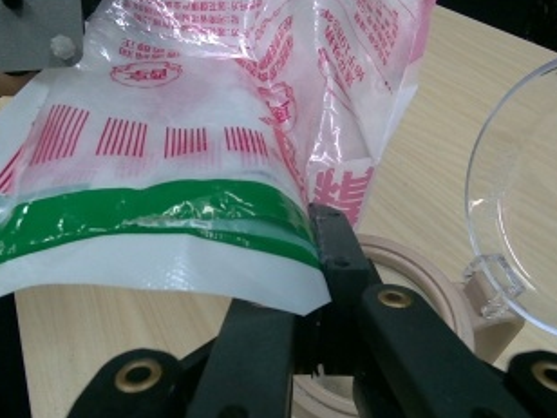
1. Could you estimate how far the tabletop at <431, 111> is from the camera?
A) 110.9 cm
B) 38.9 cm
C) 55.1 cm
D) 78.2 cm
B
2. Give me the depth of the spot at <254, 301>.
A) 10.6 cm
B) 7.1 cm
B
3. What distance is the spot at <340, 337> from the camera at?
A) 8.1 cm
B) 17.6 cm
A
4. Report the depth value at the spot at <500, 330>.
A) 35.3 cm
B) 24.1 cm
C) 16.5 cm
C
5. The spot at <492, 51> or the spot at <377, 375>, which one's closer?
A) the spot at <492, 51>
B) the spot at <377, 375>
B
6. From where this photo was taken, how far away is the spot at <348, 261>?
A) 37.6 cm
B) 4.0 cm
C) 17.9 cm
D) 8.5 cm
D
